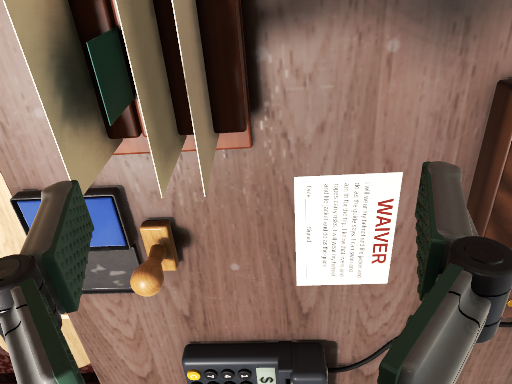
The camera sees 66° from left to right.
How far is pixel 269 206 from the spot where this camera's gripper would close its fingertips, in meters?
0.25

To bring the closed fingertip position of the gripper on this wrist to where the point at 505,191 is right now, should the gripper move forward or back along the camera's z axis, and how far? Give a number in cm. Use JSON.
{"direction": "forward", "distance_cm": 17.4}

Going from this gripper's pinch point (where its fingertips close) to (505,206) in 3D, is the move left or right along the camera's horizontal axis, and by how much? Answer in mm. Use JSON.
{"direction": "right", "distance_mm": 217}

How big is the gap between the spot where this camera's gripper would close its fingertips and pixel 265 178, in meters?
0.23

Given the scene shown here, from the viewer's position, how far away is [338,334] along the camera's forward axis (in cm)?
50.8

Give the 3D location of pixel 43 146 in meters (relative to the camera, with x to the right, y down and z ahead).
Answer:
(-0.206, -0.044, 0.380)

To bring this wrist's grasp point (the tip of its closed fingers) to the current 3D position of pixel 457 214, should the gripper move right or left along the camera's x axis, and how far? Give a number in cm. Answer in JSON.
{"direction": "right", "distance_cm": 6.4}

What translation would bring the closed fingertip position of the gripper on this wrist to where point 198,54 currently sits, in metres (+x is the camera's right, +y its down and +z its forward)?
(-0.037, -0.098, 0.115)

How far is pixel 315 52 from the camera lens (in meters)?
0.33

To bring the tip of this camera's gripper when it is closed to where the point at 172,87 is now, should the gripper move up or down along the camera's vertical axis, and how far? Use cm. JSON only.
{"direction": "up", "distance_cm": 8.3}

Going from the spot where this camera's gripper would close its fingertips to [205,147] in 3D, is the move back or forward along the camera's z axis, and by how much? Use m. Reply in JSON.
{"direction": "forward", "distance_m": 0.122}

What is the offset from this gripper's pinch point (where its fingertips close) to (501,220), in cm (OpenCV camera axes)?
(21.8, 2.3, 18.6)

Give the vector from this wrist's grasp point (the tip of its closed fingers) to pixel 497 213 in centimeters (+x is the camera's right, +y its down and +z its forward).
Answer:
(21.6, 1.7, 18.7)

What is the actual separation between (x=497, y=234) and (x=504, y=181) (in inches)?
2.04

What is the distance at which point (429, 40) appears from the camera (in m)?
0.32

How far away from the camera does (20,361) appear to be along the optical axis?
0.302 ft

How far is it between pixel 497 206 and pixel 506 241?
0.03 m

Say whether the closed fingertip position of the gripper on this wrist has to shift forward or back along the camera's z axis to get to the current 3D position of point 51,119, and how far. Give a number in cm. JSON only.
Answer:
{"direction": "forward", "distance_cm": 8.9}

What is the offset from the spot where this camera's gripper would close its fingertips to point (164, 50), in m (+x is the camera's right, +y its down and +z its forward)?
(-0.064, -0.107, 0.132)
